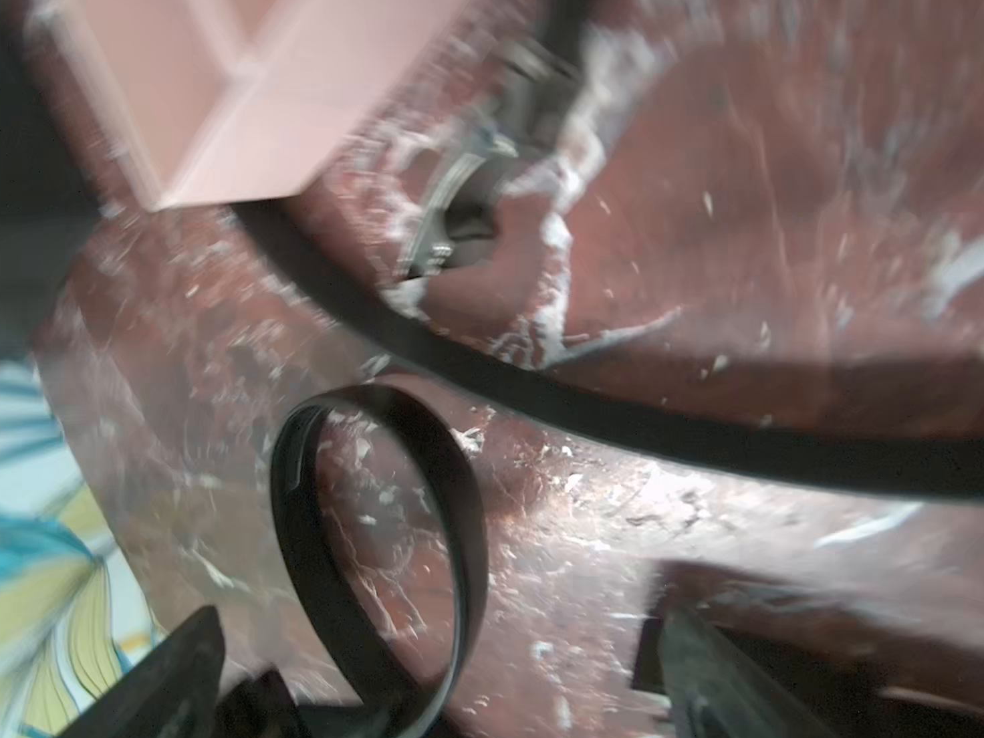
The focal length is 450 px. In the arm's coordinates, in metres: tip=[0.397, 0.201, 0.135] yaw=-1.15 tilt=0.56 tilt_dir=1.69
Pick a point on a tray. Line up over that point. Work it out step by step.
Tray: pixel (258, 114)
Where the gripper would land: (574, 439)
Gap right in the picture: about -0.102 m
Gap up in the picture: about 0.108 m
Picture right, in the arm's axes = (cos(yaw), sin(yaw)) = (cos(-1.15), sin(-1.15)) = (0.408, -0.913)
Picture up, in the arm's axes = (-sin(yaw), cos(yaw)) = (0.913, 0.408)
Move = gap right * picture right + gap up * picture up = -0.102 * (0.408, -0.913) + 0.108 * (0.913, 0.408) = (0.057, 0.137) m
Goal = tip + move = (0.397, 0.201) + (0.057, 0.137) = (0.454, 0.338) m
Length of the move = sqrt(0.057^2 + 0.137^2) = 0.148 m
Lined up before moving (within 0.02 m)? 0.148 >= 0.02, so no
